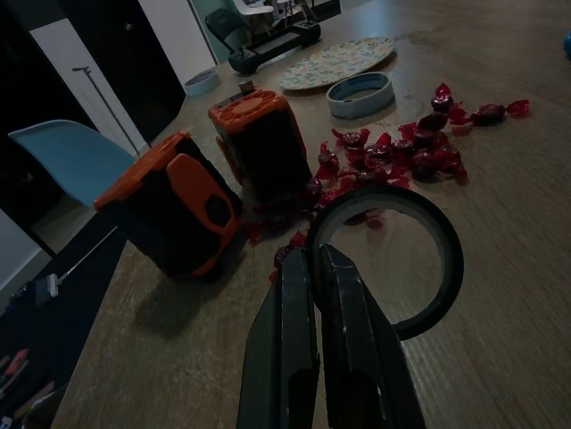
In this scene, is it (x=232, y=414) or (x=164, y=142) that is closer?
(x=232, y=414)

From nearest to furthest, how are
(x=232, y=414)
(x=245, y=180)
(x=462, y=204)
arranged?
(x=232, y=414) → (x=462, y=204) → (x=245, y=180)

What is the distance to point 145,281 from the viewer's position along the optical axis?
11.66 inches

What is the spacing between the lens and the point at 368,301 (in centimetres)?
8.0

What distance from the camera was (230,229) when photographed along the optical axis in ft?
0.903

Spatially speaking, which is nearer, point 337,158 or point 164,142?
point 164,142

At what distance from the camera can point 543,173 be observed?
24.2 centimetres

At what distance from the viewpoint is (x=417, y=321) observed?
0.109 meters

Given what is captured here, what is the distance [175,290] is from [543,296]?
23.4cm

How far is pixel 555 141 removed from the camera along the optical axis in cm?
26.3

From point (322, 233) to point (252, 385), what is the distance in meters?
0.056

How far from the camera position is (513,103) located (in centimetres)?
30.7

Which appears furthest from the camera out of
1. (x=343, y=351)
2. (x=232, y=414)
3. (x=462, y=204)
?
(x=462, y=204)

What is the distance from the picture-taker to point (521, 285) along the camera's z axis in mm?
186

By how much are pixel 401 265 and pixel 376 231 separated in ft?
0.120

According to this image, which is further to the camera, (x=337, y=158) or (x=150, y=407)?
(x=337, y=158)

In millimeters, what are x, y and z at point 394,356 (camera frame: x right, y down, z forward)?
(20, 26, 69)

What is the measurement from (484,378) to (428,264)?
0.071m

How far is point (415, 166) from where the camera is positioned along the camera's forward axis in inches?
11.11

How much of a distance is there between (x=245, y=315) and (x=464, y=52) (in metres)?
0.423

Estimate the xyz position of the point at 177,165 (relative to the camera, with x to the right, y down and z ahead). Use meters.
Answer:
(-0.074, -0.034, 0.243)

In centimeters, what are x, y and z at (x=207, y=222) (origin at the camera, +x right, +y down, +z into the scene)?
(-5.7, 0.4, 25.5)

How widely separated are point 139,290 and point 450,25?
0.565m
